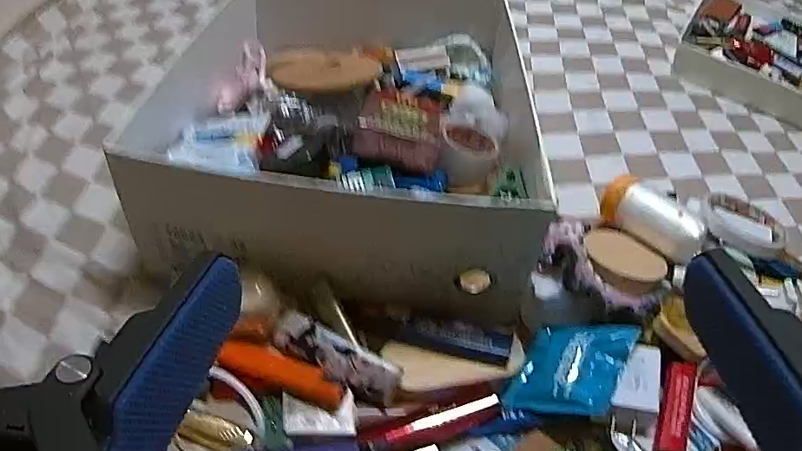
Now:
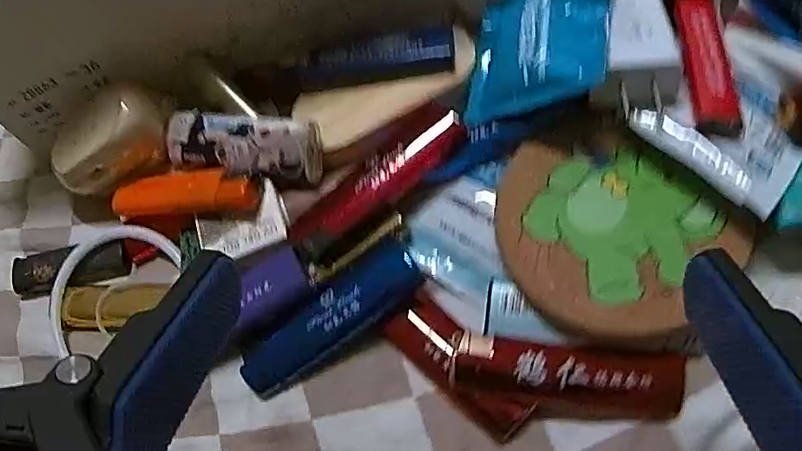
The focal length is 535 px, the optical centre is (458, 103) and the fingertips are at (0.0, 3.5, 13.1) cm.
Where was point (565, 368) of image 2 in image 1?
out of view
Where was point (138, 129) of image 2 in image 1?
[259, 310]
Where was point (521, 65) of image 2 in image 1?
[554, 382]
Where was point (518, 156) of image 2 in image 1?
[529, 437]
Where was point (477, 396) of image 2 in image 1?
out of view
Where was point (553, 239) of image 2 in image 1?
out of view
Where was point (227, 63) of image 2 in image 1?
[341, 290]
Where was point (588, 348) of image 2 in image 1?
out of view
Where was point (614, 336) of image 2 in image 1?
out of view
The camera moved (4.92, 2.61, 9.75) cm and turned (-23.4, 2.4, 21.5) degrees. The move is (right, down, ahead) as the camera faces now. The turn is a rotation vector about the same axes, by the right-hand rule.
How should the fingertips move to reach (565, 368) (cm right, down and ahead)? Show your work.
Same point in image 1: out of view, so can't triangulate
Depth by eye ≈ 15.6 cm
Right of the camera ≈ 3.5 cm
Down from the camera ≈ 8.6 cm
From the fingertips = (right, down, depth) − fingertips = (3.5, 8.6, 15.6) − (0.0, 3.5, 13.1) = (3.5, 5.1, 2.5) cm
Between the fingers? no
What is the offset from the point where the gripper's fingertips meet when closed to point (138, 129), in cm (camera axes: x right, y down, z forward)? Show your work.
Same point in image 1: (259, 310)
Lens distortion: too large to triangulate
Depth by eye ≈ 20.9 cm
Right of the camera ≈ -14.3 cm
Down from the camera ≈ 1.2 cm
From the fingertips = (right, down, depth) − fingertips = (-14.3, 1.2, 20.9) − (0.0, 3.5, 13.1) = (-14.3, -2.3, 7.8) cm
Between the fingers? no
